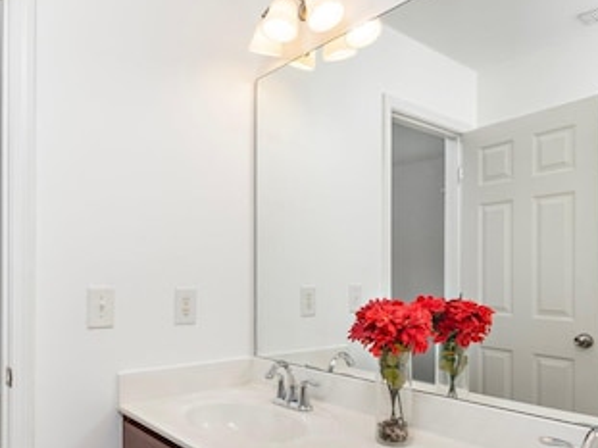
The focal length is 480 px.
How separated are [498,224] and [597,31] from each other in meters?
0.45

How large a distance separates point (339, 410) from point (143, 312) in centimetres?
72

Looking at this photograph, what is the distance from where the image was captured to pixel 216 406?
59.3 inches

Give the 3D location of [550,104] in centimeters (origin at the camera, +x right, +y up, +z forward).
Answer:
(58, 26, 128)

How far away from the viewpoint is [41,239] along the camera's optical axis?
1.35 m

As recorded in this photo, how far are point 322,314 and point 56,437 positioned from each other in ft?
3.13

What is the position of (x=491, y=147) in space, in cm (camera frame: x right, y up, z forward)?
(48, 18, 136)

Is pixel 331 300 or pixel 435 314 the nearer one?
pixel 435 314

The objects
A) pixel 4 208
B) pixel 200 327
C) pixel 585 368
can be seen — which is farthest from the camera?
pixel 200 327

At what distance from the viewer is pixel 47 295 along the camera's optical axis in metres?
1.34

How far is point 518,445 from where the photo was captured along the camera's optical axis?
113 cm

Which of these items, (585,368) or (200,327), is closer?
(585,368)

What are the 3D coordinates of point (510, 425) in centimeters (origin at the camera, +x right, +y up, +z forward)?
(49, -48, 115)

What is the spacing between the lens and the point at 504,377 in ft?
4.07

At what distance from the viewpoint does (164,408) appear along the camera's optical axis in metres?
1.41

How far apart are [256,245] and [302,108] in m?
0.53

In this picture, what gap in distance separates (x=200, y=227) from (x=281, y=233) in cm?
31

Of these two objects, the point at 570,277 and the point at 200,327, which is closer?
the point at 570,277

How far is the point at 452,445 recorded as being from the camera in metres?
1.20

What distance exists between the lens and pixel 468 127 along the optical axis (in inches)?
55.2

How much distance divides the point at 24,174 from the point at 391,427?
1.22 meters

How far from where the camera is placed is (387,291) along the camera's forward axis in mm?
1548

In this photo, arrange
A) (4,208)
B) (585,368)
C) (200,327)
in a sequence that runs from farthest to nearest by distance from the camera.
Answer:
(200,327)
(4,208)
(585,368)
